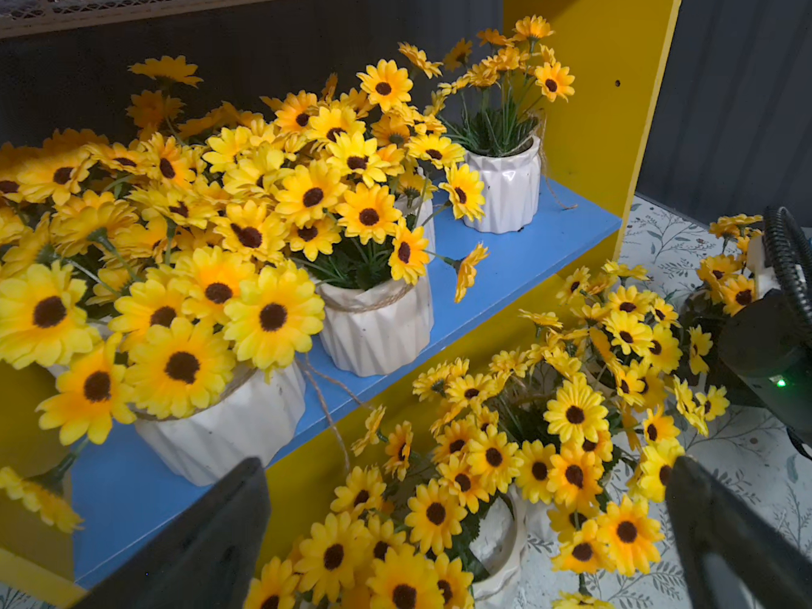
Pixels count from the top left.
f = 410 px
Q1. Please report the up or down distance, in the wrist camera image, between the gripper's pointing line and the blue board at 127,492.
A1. 0.15 m down

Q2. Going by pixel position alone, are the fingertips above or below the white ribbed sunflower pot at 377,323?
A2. Below

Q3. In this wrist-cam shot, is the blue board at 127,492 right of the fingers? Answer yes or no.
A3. No

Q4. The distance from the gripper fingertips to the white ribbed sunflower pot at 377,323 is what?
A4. 0.19 m

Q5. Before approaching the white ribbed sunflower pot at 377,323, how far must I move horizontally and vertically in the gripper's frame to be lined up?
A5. 0.06 m left, 0.08 m down

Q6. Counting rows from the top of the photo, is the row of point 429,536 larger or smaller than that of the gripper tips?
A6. Larger

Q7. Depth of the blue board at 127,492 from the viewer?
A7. 0.25 m

